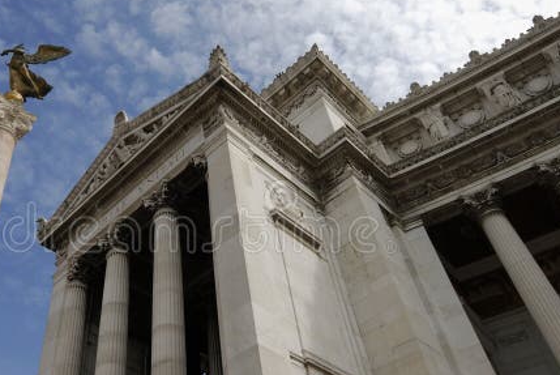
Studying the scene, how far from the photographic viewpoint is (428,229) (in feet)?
86.3

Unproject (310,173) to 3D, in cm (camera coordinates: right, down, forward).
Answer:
(110, -54, 2336)

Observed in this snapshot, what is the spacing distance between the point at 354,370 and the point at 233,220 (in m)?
5.58

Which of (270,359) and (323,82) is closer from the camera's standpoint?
(270,359)

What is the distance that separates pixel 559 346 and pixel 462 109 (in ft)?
41.5

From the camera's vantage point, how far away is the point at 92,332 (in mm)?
23781

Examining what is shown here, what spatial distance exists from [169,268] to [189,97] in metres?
6.85

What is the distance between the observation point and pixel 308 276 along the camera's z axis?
18698mm

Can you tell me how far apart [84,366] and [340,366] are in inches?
440

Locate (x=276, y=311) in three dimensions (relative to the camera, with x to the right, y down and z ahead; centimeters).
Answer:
(-13, 329, 1558)

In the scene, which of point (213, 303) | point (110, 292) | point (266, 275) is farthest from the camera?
point (213, 303)

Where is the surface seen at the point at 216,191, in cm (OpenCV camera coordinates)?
(-205, 13, 1852)

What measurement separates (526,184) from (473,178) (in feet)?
6.06

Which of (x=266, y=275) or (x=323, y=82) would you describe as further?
(x=323, y=82)

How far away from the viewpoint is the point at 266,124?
71.5 ft

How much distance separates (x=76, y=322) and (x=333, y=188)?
11.2 meters

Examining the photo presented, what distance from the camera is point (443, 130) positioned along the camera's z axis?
2756 centimetres

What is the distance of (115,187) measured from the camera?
944 inches

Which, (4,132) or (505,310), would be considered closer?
(4,132)

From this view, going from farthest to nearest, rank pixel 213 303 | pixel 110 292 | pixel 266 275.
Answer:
1. pixel 213 303
2. pixel 110 292
3. pixel 266 275

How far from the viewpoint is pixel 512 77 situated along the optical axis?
1090 inches

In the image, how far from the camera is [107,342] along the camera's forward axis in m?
19.3

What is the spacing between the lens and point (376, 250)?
67.0 ft
